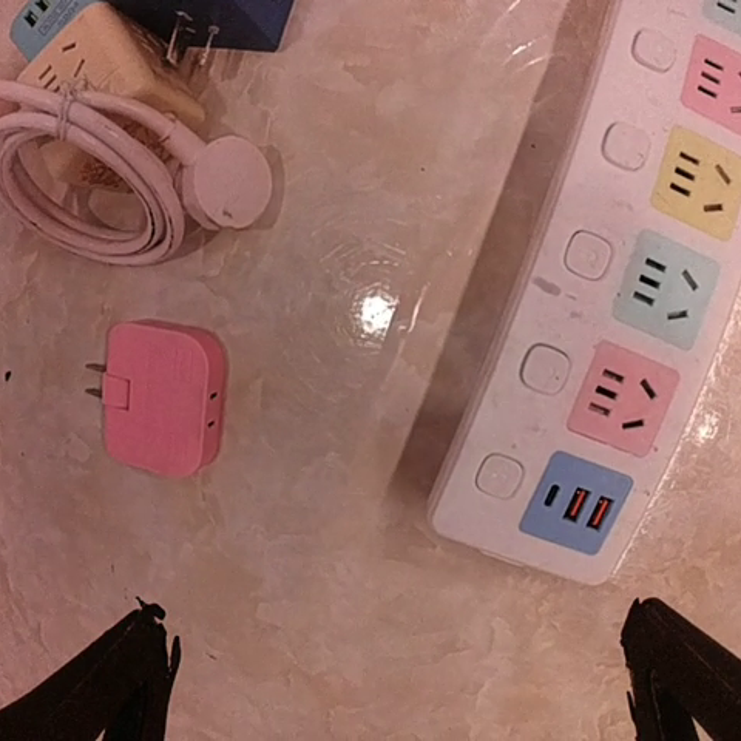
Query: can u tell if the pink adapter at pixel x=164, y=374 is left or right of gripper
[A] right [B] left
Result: B
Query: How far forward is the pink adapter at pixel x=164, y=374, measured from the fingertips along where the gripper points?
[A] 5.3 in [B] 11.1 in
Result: A
